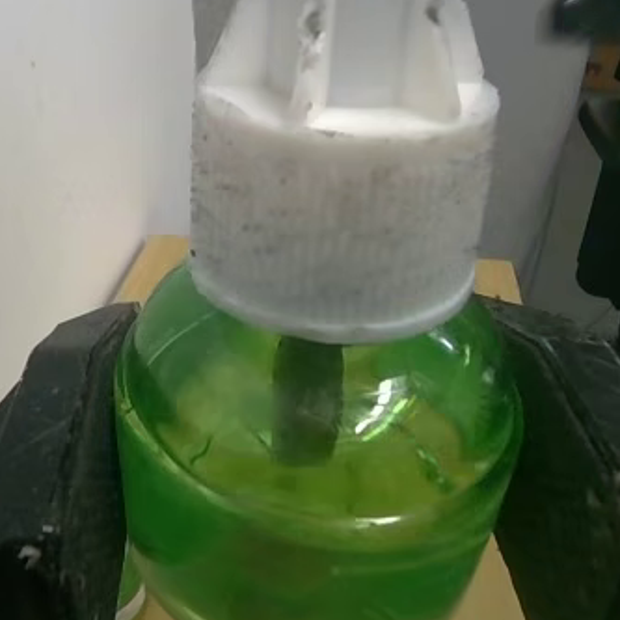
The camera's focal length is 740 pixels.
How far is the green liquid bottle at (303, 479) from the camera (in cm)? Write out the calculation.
Real size ≈ 3.7 cm
Opposite edges: (122, 458), (499, 502)
Size in the image = √((499 - 122)² + (502 - 458)²) = 380 px
Depth = focal length × real size / size in the image = 740 × 3.7 / 380 = 7.2 cm
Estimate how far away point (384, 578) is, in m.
0.07
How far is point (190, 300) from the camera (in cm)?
7.3
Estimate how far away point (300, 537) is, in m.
0.07
